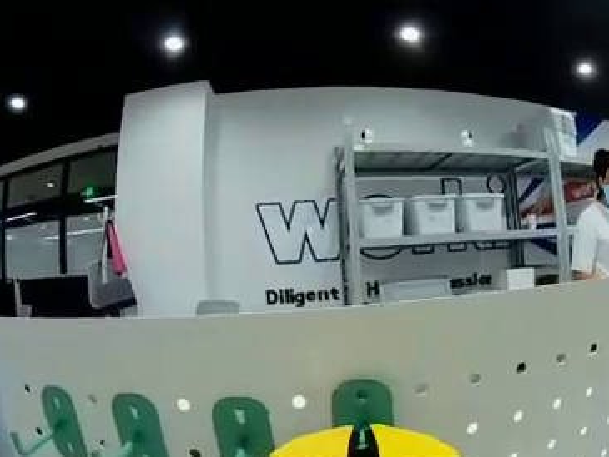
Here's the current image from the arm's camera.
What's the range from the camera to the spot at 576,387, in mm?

about 129 millimetres

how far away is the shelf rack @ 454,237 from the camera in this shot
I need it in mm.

about 1981 millimetres

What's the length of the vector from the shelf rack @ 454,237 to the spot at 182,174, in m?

about 1.848 metres

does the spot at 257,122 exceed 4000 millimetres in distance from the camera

no

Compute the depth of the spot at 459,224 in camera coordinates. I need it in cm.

about 203.6 centimetres

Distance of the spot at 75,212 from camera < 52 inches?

no

